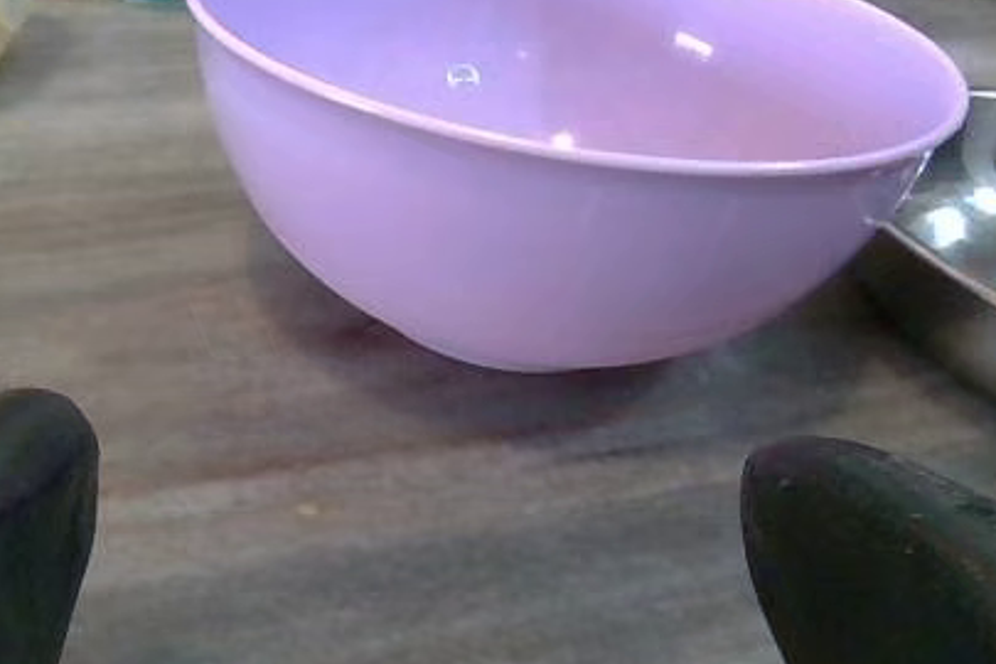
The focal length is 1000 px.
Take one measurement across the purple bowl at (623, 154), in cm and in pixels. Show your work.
Real span ≈ 11.3 cm
Endpoints: (213, 109), (907, 186)
Span in the image = √((907 − 213)² + (186 − 109)²) = 698 px
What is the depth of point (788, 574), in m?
0.094
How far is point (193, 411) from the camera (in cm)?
18.3
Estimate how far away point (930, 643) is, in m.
0.072
